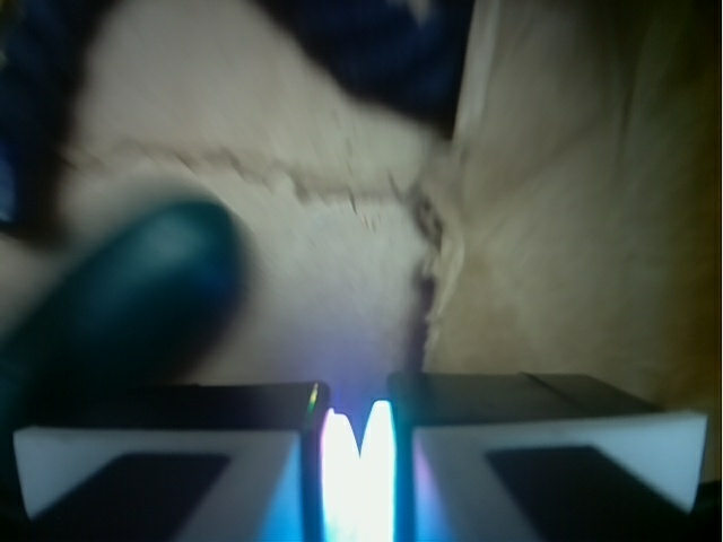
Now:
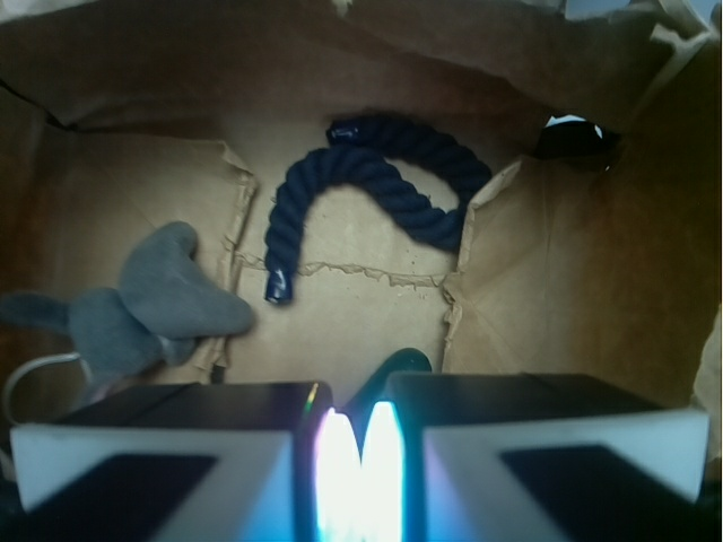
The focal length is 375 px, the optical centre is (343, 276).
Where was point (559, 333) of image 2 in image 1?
[645, 300]
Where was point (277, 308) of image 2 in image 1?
[16, 254]
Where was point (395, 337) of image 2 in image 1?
[312, 316]
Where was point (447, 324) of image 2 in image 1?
[430, 285]
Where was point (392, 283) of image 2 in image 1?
[303, 196]
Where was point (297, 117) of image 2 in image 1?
out of view
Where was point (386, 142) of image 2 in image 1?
out of view
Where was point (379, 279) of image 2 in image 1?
[269, 183]
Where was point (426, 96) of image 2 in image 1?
out of view
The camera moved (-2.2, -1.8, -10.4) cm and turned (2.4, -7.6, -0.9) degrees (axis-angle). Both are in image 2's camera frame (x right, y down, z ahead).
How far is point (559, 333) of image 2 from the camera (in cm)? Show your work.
Match in image 1: (645, 300)
Lens distortion: too large to triangulate
Estimated depth ≈ 17.8 cm
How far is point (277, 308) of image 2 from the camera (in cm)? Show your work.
Match in image 1: (16, 254)
Lens distortion: too large to triangulate
Estimated depth ≈ 17.8 cm
